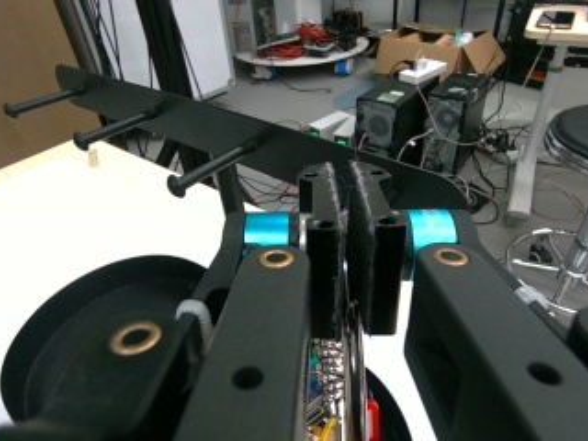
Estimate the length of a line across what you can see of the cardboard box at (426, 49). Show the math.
True size ≈ 70.6 cm
Endpoints: (379, 49), (500, 49)
Apparent size = 500 - 379 = 121 px
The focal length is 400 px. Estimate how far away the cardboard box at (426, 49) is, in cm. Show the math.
Depth = focal length * true size / apparent size = 400 * 70.6 / 121 = 233.4 cm
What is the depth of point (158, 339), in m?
0.057
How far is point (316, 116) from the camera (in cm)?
218.0
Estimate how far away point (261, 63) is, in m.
2.684
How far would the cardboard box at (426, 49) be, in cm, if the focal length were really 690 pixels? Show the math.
Depth = focal length * true size / apparent size = 690 * 70.6 / 121 = 402.6 cm
